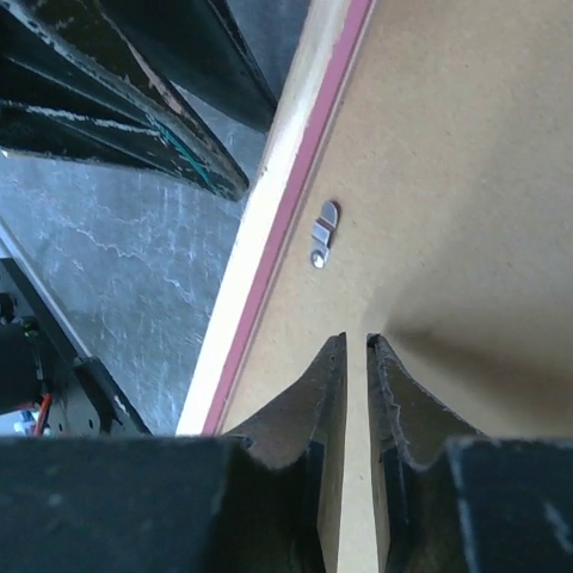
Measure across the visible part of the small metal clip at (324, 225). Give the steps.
True size ~ 2.4 cm
Opposite edges: (313, 266), (332, 200)
Size in the image = sqrt((332 - 313)**2 + (266 - 200)**2) = 69 px
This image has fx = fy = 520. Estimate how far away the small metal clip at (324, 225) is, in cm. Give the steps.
Depth = focal length * true size / size in the image = 520 * 2.4 / 69 = 18.1 cm
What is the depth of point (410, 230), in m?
0.150
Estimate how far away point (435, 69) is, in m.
0.138
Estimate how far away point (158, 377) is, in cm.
28.0
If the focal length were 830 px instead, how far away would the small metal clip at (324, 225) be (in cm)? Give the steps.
Depth = focal length * true size / size in the image = 830 * 2.4 / 69 = 28.9 cm
